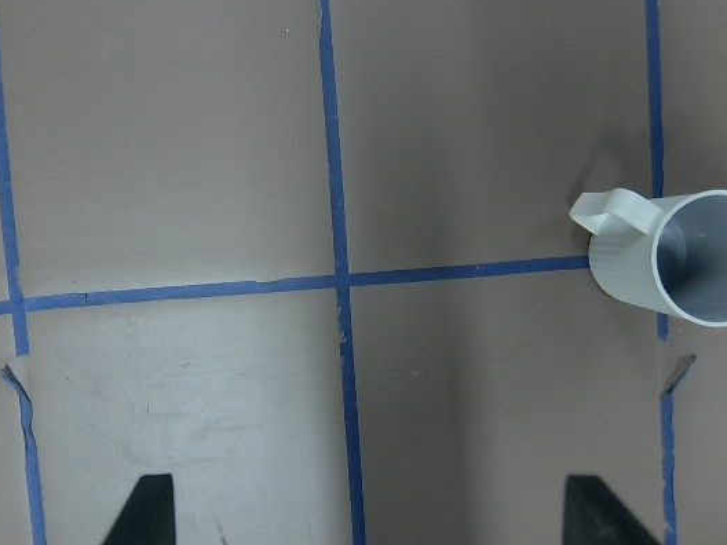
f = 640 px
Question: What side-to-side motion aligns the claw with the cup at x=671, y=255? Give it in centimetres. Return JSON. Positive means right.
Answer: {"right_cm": 26}

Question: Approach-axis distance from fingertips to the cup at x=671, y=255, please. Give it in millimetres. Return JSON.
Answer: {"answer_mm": 323}

